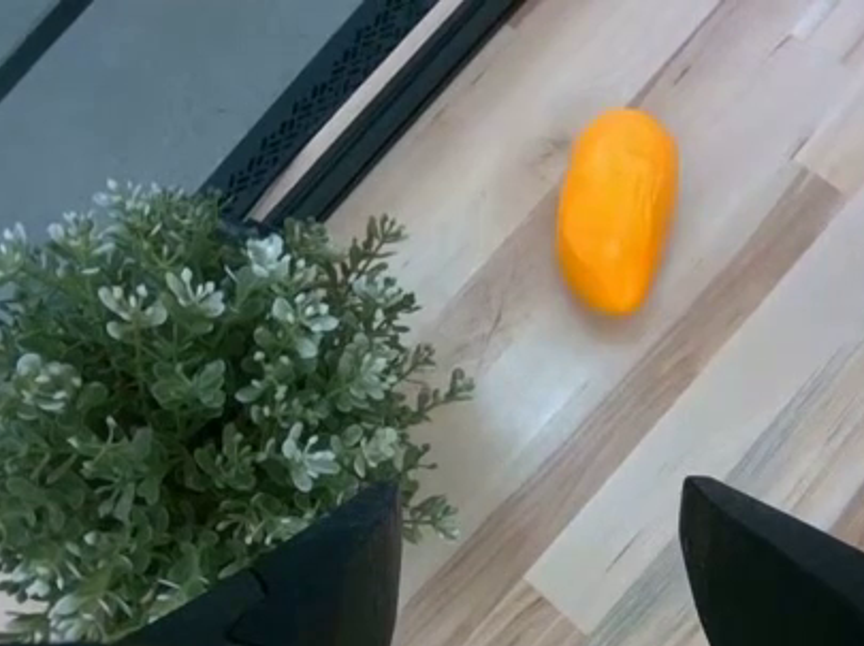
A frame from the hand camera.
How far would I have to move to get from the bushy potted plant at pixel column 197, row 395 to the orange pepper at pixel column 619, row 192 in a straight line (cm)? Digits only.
23.2
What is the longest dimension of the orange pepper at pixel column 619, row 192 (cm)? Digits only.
10.6
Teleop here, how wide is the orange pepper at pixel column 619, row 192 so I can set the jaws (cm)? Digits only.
5.5
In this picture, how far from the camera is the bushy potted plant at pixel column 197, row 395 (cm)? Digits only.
19.8
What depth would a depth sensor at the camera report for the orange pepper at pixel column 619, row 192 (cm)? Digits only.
34.3
